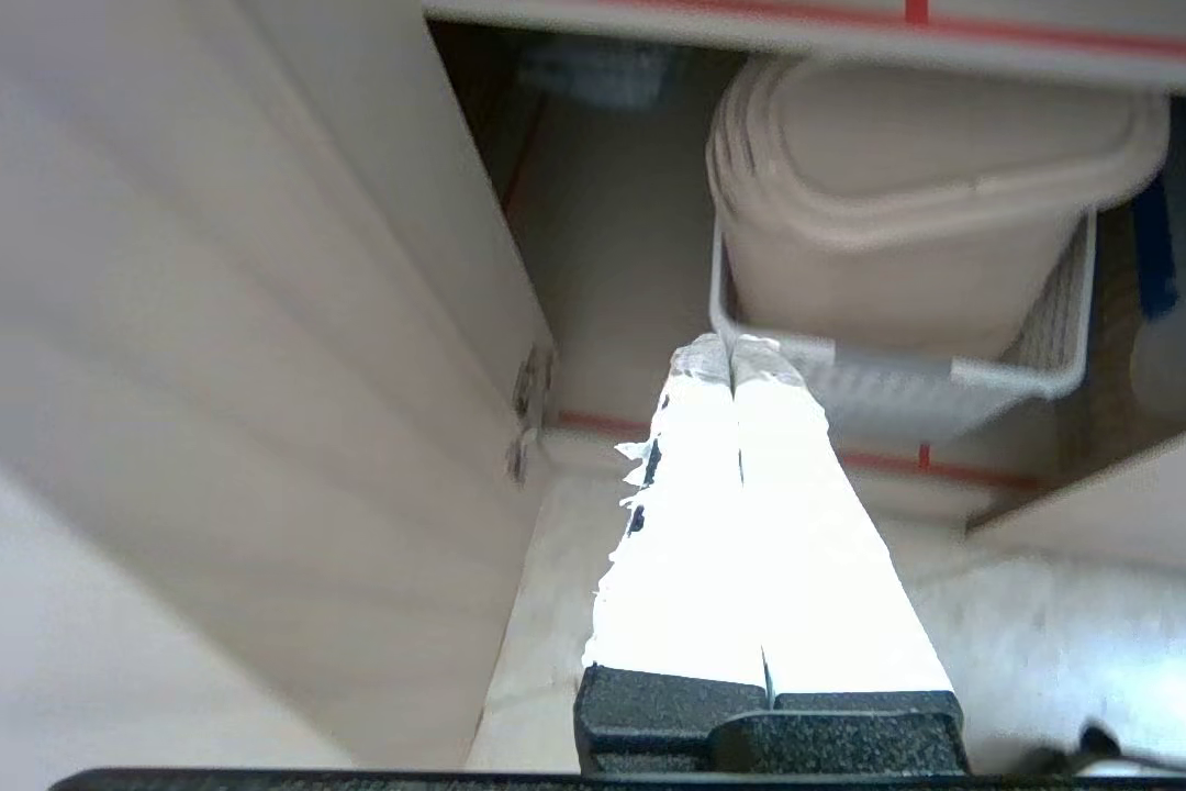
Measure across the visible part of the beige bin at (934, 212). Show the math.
Actual span ≈ 22.0 cm
Edges: (711, 189), (1074, 228)
Span in the image = √((1074 - 711)² + (228 - 189)²) = 365 px
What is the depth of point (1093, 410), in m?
0.586
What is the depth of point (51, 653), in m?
0.199
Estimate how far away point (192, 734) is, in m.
0.263
